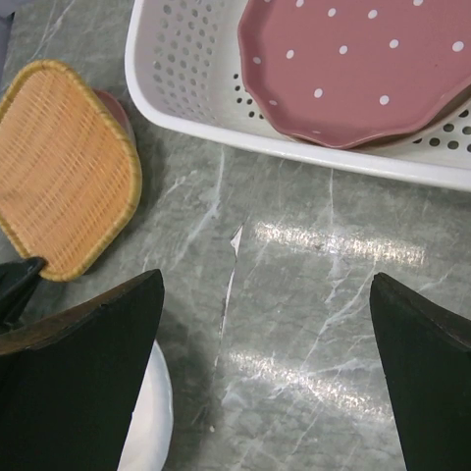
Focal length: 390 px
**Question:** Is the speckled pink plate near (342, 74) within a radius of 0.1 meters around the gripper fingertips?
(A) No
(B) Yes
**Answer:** A

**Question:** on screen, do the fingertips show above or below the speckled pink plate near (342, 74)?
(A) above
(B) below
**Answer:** B

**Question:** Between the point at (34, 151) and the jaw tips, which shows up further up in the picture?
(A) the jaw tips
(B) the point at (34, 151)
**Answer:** B

